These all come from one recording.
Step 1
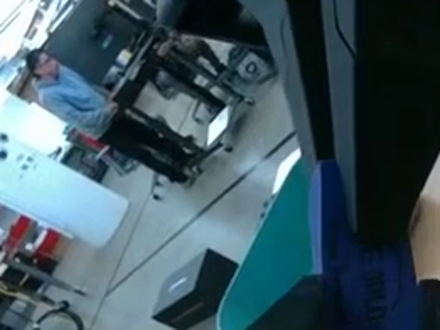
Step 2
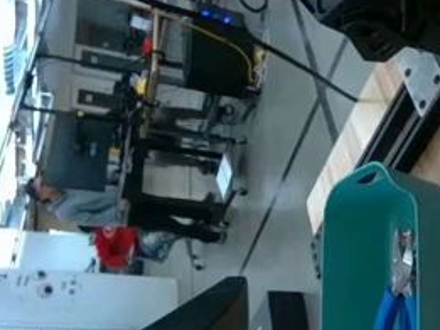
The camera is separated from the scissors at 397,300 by 0.50 metres.
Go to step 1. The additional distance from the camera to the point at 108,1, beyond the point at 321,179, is 4.16 metres.
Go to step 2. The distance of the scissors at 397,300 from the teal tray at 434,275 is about 0.06 metres.
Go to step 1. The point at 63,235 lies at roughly 5.02 metres from the camera.
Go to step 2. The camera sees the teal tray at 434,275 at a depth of 0.46 metres.
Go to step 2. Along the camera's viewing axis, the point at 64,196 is 3.96 metres out.
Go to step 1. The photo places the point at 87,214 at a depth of 4.95 metres.
